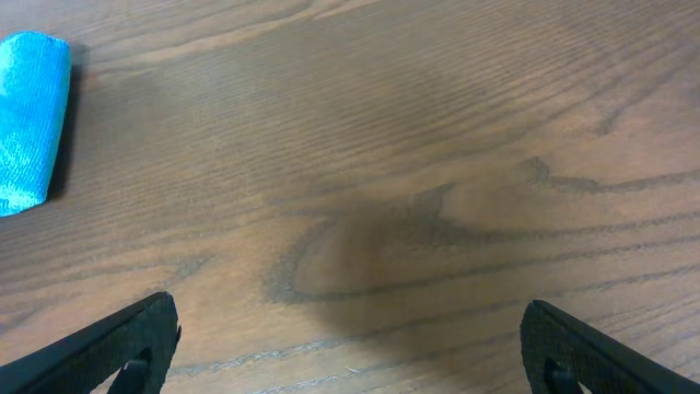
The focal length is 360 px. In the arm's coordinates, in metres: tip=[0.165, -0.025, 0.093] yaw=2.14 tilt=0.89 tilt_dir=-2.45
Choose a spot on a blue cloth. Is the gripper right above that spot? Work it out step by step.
Blue cloth: pixel (35, 54)
Spot straight below the gripper: (376, 347)
Offset right in the image ≈ -0.263 m
Offset up in the image ≈ 0.212 m
Image right, in the arm's axes = (cos(yaw), sin(yaw)) = (cos(2.14), sin(2.14)) = (-0.539, 0.842)
Image up, in the arm's axes = (-sin(yaw), cos(yaw)) = (-0.842, -0.539)
Move = offset right × image right + offset up × image up = -0.263 × (-0.539, 0.842) + 0.212 × (-0.842, -0.539) = (-0.037, -0.336) m
Goal = tip + move = (0.165, -0.025) + (-0.037, -0.336) = (0.128, -0.361) m
Length of the move = √((-0.037)² + (-0.336)²) = 0.338 m
Lined up (within 0.02 m)? 0.338 ≥ 0.02, so no
